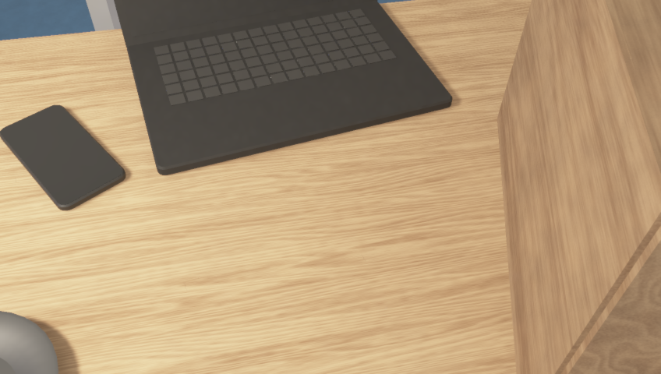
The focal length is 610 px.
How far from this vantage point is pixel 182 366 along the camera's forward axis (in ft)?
1.51

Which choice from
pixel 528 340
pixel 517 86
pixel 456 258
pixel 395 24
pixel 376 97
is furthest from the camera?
pixel 395 24

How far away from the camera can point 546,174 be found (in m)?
0.44

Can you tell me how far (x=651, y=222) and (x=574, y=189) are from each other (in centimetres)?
11.1

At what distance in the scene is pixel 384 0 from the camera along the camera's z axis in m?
2.29

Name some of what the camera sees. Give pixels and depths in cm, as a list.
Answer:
- phone [62,157]: 59.7 cm
- laptop [267,74]: 68.6 cm

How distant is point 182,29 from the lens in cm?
73.2

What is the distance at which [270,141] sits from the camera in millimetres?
612

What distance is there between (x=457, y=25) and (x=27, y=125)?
521 millimetres

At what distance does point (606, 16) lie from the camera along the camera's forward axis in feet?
1.16

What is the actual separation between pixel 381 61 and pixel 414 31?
0.10 m

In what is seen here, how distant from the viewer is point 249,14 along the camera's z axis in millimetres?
751

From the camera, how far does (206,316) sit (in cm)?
49.1

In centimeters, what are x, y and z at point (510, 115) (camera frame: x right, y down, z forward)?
(17.5, -7.0, 59.4)

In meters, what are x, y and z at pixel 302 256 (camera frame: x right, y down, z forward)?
(-0.025, 0.061, 0.532)

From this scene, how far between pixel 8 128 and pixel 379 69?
1.315ft

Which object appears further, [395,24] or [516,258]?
[395,24]

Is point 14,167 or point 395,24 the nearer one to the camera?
point 14,167
